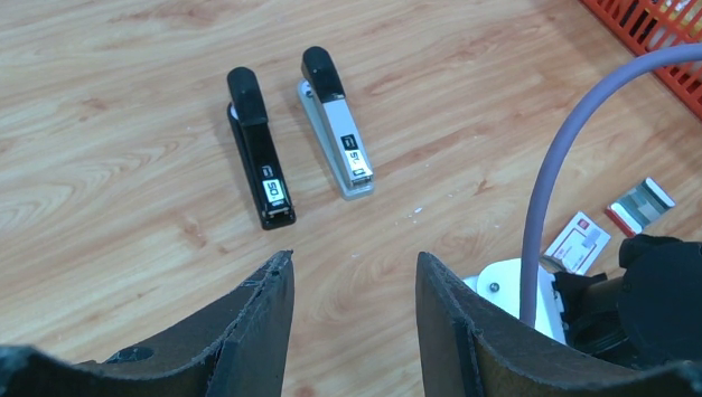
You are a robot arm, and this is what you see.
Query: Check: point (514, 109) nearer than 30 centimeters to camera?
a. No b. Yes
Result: a.
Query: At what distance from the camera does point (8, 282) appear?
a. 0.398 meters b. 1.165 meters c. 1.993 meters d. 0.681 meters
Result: a.
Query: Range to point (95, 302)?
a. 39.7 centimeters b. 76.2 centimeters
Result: a.
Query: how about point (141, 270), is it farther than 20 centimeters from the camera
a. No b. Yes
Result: b.
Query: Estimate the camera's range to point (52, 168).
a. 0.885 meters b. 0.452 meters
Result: b.
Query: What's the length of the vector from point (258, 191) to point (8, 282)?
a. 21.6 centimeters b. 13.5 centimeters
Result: a.
